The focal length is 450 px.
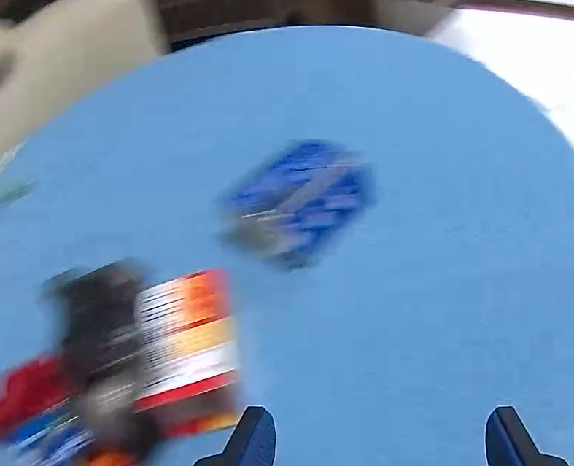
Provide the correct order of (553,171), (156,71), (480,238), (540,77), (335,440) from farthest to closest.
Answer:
(540,77)
(156,71)
(553,171)
(480,238)
(335,440)

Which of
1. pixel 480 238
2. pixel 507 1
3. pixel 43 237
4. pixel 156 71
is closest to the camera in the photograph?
pixel 480 238

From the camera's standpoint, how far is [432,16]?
77.29 inches

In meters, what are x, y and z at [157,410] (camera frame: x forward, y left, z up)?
(0.231, 0.076, -0.096)

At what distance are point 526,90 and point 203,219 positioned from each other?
1.608 meters

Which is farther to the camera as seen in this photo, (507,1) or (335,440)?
(507,1)

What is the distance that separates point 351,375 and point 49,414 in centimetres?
21.4

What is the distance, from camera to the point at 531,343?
0.777 feet

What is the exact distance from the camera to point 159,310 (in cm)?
26.0

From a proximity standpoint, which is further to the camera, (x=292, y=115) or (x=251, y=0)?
(x=251, y=0)

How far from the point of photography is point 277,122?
0.479 m

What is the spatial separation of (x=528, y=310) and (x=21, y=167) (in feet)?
2.349

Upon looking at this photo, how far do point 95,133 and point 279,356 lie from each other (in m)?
0.486

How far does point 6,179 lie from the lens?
621 mm

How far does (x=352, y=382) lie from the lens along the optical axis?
0.253m

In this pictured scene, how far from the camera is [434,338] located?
25.9 centimetres

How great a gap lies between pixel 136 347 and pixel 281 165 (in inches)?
7.03

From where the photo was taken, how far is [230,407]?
238 millimetres

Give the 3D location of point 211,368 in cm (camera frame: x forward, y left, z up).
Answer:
(23.3, 4.3, -7.1)

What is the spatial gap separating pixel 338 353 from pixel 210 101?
409 mm

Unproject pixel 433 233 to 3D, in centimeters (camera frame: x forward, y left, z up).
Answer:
(31.7, -10.7, 0.1)

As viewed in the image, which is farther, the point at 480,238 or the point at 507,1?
the point at 507,1

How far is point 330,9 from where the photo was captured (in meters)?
2.060
